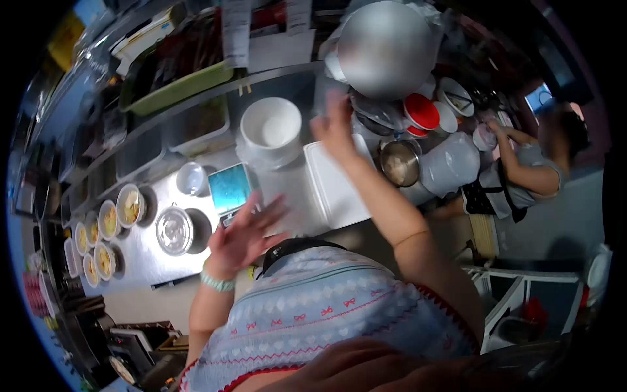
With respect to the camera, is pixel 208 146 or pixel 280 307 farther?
pixel 208 146

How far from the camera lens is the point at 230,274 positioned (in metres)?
0.319

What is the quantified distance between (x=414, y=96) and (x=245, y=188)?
0.712 m

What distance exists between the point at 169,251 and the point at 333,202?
1.817ft

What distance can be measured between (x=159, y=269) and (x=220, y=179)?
0.455 meters

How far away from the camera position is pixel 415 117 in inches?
24.65

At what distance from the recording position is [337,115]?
391mm

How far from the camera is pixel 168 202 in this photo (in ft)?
2.035

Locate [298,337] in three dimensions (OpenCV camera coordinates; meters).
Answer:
(-0.018, 0.175, 0.208)

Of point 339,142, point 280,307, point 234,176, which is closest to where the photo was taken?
point 280,307

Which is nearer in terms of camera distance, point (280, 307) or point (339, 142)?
point (280, 307)

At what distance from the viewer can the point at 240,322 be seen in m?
0.248

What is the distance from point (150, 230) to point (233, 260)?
580mm

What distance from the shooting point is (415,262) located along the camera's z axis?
11.21 inches

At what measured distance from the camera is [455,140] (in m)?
0.530

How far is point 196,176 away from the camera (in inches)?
24.03

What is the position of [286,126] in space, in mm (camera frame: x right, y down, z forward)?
(-74, -204, 547)

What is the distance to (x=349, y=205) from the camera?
54.9cm

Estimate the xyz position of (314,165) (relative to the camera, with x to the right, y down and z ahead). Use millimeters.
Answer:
(7, -94, 569)

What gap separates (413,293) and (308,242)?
46.1cm

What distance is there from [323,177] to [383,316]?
0.419 m

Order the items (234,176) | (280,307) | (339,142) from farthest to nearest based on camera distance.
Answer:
(234,176), (339,142), (280,307)
